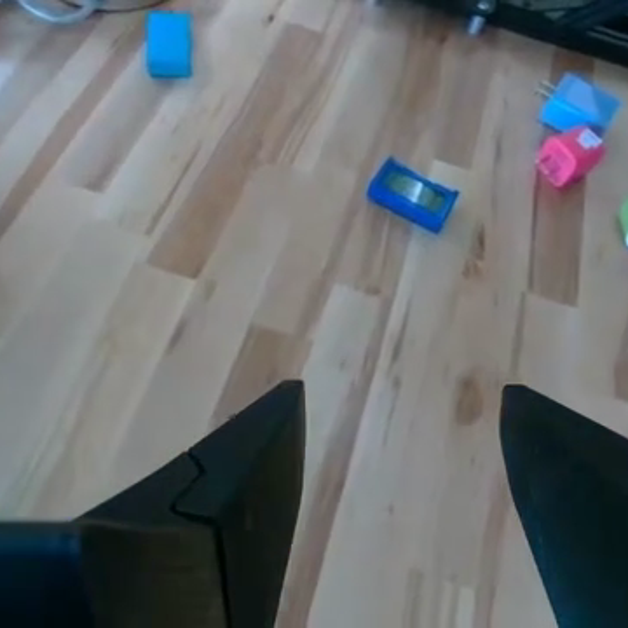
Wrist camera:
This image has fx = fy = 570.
need width of the pink charger at <569, 154>

5.1 cm

